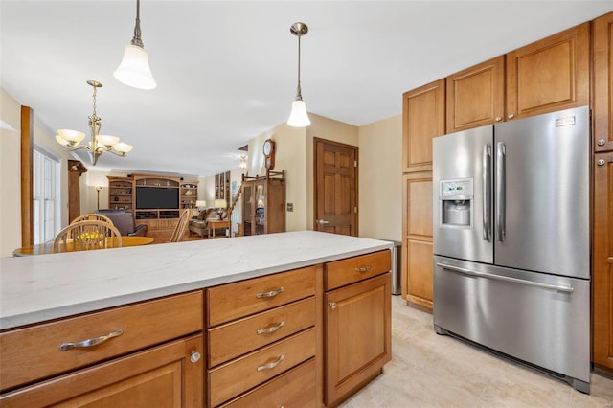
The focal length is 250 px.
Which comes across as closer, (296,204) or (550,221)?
(550,221)

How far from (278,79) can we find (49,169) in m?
5.48

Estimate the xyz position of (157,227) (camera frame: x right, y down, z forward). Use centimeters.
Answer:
(-582, 92, 959)

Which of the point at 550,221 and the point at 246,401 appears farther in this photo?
the point at 550,221

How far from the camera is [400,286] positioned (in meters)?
3.25

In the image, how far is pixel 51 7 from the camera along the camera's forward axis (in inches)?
62.2

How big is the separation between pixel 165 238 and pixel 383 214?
773cm

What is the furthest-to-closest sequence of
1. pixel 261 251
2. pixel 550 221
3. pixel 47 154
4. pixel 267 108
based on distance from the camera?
pixel 47 154, pixel 267 108, pixel 550 221, pixel 261 251

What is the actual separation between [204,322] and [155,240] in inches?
322

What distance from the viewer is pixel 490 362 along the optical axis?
6.06 ft

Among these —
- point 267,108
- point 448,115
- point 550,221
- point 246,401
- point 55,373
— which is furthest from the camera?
point 267,108

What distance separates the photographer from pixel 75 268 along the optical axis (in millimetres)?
1027

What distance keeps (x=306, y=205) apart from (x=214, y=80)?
1826 mm

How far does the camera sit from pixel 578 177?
155 centimetres

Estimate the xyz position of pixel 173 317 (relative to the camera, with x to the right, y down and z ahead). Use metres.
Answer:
(-0.46, 0.39, 0.85)

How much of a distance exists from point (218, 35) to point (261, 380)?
2.23m

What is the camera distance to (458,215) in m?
2.15

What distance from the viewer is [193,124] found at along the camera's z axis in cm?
392

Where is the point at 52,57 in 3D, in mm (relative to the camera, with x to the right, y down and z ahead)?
(-2196, -1261, 2119)

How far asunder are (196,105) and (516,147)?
3377 millimetres

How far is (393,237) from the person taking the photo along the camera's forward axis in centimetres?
353

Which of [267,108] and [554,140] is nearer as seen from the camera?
[554,140]

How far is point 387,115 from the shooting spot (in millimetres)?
3484
